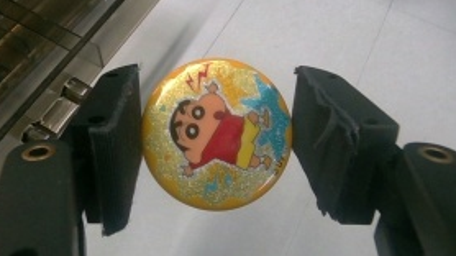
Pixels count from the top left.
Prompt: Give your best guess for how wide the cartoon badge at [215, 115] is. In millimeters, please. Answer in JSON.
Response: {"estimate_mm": 39}

